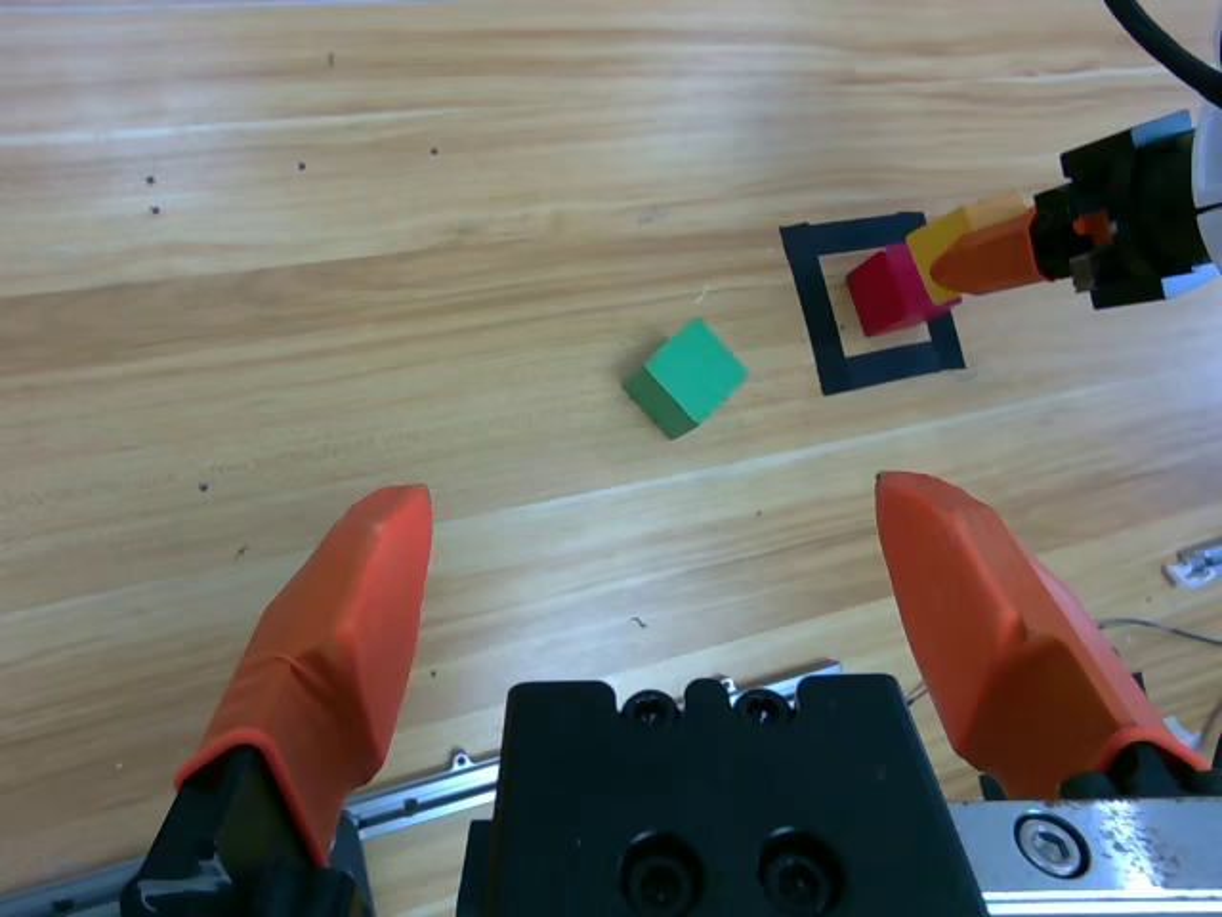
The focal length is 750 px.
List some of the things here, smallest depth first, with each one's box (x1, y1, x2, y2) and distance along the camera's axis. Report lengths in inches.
silver metal rail: [0, 665, 1222, 917], 2.5 in
green cube: [624, 319, 747, 439], 14.5 in
red cube: [848, 243, 960, 336], 16.3 in
small metal bracket: [1163, 543, 1222, 588], 18.3 in

